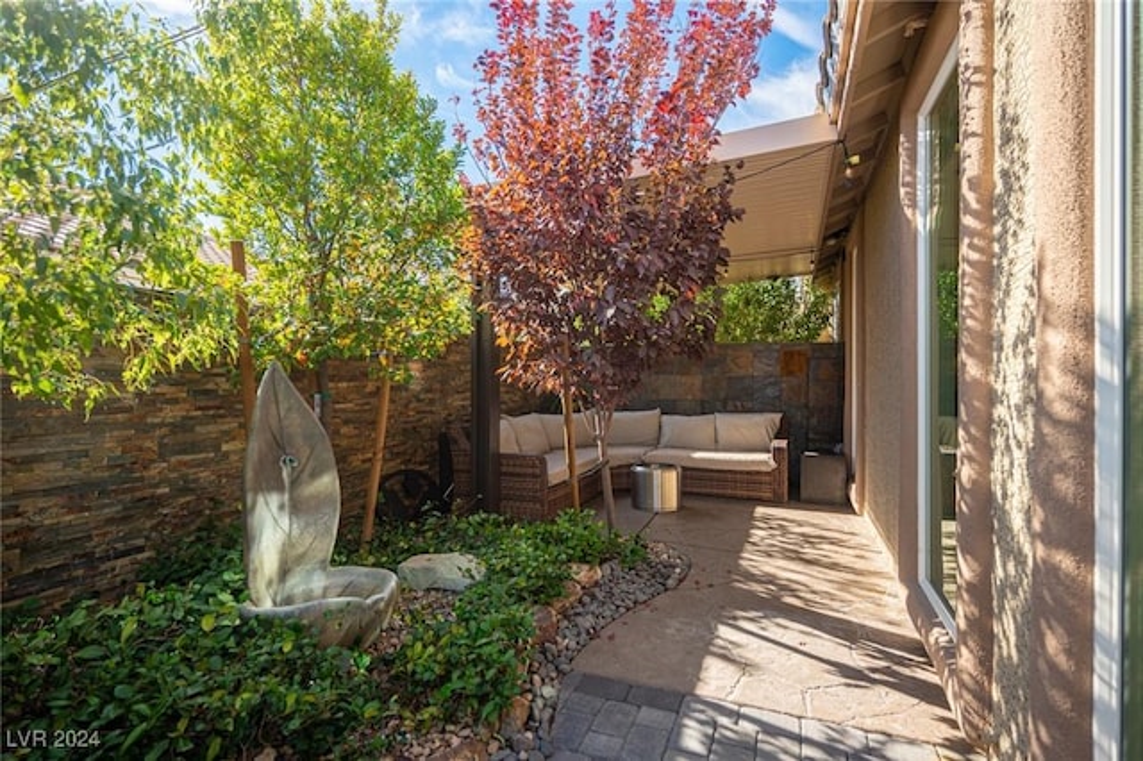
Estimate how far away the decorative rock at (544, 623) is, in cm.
317.5
